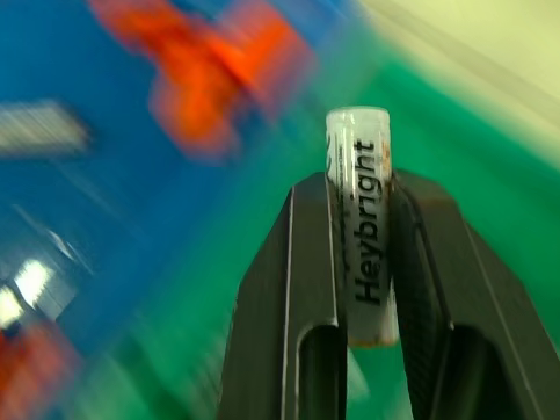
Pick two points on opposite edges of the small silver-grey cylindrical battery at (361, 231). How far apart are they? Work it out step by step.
True span ≈ 4.5 cm
Edge pixels: (357, 107), (365, 344)
Span in pixels = √((365 − 357)² + (344 − 107)²) = 237 px
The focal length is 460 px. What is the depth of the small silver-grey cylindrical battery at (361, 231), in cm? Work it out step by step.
Distance = focal length × true span / span in pixels = 460 × 4.5 / 237 = 8.7 cm
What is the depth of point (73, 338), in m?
0.172
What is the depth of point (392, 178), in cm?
9.0
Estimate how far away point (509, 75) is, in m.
0.213
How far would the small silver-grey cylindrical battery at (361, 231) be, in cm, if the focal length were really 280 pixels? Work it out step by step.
Distance = focal length × true span / span in pixels = 280 × 4.5 / 237 = 5.3 cm
